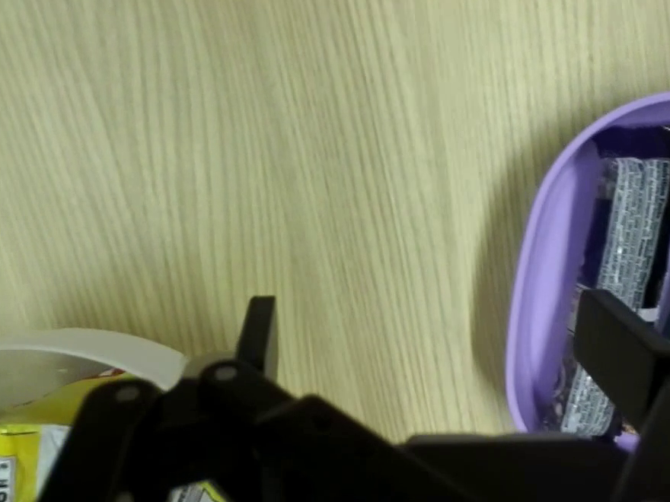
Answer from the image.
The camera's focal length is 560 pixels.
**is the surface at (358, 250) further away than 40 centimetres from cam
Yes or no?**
No

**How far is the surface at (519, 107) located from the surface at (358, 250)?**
Approx. 10.0 centimetres

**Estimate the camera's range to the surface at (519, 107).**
Approx. 25.7 centimetres

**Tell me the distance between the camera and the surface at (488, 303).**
Approx. 27.5 centimetres

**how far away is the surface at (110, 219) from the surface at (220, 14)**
Approx. 11.2 centimetres

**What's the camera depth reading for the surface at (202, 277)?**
Approx. 27.7 centimetres

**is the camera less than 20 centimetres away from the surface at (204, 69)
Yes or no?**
No

